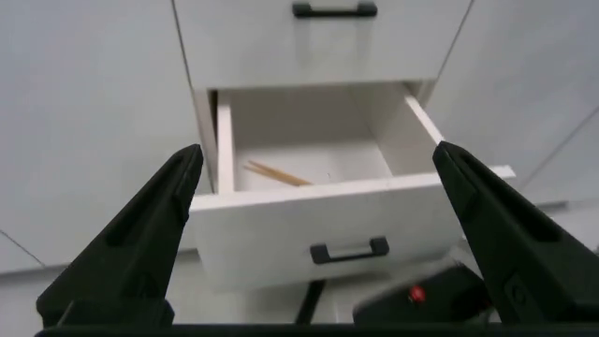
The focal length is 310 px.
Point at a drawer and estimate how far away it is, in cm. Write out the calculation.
Pixel: (253, 47)
Edges: (183, 44), (450, 44)
Span in pixels = 450 - 183 = 267 px
True span ≈ 35.8 cm
Depth = focal length × true span / span in pixels = 310 × 35.8 / 267 = 41.6 cm
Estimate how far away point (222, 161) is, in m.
0.378
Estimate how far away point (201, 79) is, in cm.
39.6
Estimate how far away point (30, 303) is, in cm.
68.7
